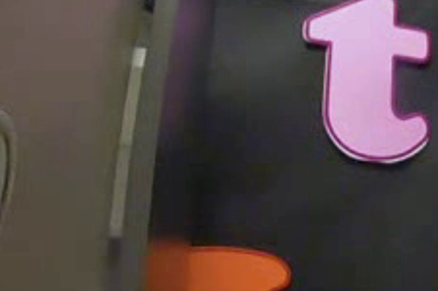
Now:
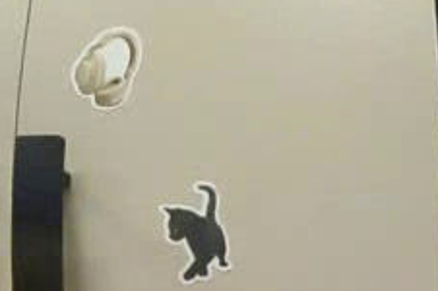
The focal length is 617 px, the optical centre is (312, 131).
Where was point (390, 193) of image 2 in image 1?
out of view
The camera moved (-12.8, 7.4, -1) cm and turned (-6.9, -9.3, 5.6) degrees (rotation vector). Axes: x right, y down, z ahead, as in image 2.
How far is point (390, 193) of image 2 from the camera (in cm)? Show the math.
In image 1: out of view, so can't triangulate
Depth by eye ≈ 33.8 cm
